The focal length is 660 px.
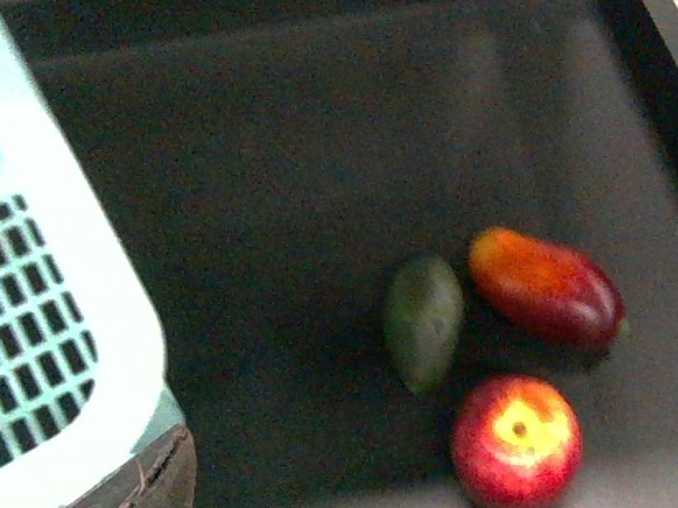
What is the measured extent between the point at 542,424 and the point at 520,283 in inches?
4.47

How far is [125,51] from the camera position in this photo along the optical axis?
2.431ft

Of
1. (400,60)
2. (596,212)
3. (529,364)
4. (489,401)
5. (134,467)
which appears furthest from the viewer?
(400,60)

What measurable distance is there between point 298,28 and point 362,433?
46.7 cm

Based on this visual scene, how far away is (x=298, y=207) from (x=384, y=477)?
0.249 metres

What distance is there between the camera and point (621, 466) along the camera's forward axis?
398 mm

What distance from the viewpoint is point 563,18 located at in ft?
2.224

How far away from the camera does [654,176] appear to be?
21.18 inches

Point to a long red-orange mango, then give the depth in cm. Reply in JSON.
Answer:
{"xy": [548, 285], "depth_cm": 43.2}

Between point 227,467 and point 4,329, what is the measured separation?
16.0cm

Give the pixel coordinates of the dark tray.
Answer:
[295,152]

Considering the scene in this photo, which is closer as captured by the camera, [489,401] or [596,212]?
[489,401]

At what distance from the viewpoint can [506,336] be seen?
0.463 meters

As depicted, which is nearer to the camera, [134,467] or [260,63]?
[134,467]

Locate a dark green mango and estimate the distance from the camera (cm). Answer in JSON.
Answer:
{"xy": [422, 319], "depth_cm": 43.4}

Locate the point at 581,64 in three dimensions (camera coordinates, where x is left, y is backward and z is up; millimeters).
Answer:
(-238, -634, 185)

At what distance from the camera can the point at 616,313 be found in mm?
420

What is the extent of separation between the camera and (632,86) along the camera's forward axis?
602mm

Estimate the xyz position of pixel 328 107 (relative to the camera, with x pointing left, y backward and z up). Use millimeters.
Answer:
(9, -648, 139)

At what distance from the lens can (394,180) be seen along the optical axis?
0.577 metres
